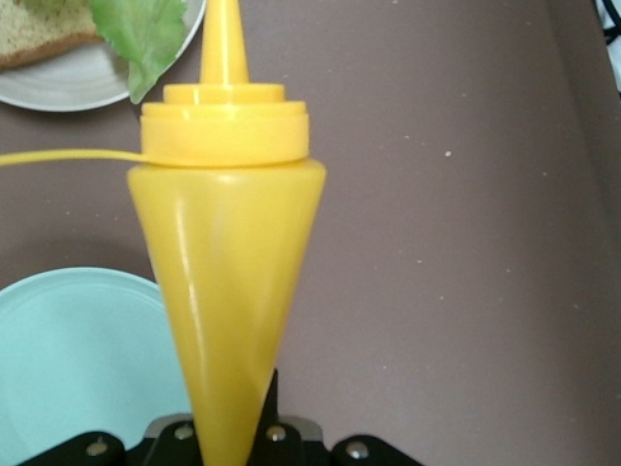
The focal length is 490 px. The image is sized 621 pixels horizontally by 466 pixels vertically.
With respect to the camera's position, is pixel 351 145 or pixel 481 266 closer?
pixel 351 145

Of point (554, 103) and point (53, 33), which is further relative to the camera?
point (554, 103)

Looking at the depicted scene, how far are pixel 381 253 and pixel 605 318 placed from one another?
0.211 meters

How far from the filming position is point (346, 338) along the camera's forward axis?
392mm

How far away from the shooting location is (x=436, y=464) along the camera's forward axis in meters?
0.427

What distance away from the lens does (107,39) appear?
283 mm

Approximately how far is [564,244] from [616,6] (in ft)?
0.621

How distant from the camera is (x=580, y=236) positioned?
420 mm

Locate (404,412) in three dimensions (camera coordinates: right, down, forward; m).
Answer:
(0.077, 0.147, 0.413)

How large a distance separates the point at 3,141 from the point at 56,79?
5.7 cm

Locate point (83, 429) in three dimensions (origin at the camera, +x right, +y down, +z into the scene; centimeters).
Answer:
(-16.8, 14.6, 35.4)

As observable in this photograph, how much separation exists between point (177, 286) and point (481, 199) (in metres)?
0.346

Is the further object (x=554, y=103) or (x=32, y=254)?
(x=554, y=103)

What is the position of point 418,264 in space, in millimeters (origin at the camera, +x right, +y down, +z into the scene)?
(84, 25, 394)

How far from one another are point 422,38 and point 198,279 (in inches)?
13.06

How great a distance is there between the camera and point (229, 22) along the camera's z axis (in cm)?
9.5

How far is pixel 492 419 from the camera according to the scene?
0.431 metres

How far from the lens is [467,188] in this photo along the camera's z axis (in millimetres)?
393

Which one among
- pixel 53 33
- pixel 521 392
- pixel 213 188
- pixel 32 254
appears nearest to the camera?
pixel 213 188

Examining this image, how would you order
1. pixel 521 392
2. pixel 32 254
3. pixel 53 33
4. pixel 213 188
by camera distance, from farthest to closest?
pixel 521 392, pixel 32 254, pixel 53 33, pixel 213 188

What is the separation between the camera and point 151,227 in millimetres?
94

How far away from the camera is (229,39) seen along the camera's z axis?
9.5 centimetres

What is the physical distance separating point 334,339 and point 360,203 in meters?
0.108
